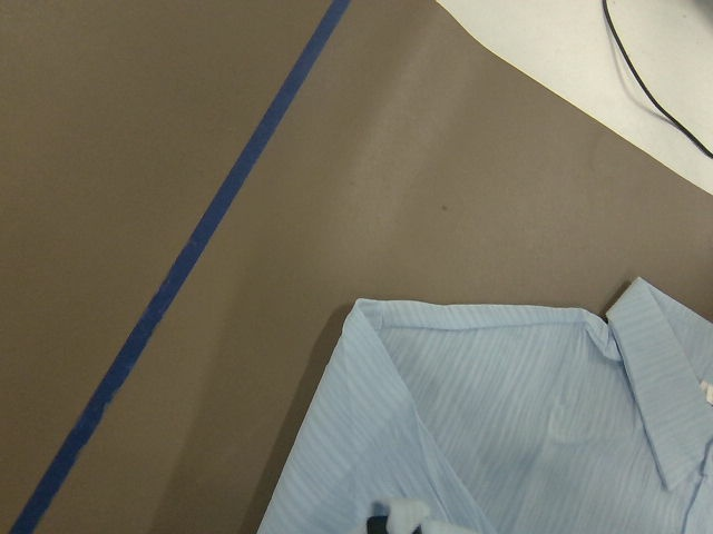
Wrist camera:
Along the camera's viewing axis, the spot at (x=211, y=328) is 0.286 metres out.
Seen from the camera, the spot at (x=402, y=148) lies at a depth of 0.330 metres.
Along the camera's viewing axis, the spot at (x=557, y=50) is 0.495 metres out.
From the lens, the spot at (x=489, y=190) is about 0.340 metres away.
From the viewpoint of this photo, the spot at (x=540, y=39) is 0.492 metres away.
